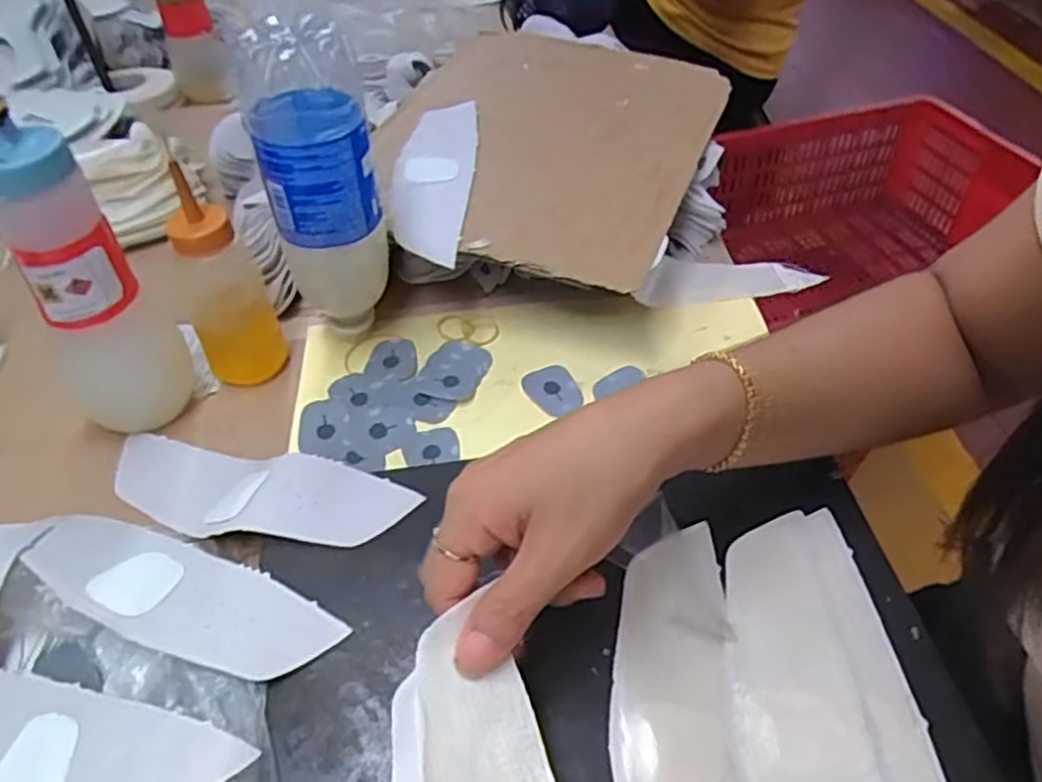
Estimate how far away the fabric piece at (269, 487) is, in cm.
40.2
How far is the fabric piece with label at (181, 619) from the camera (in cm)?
34.2
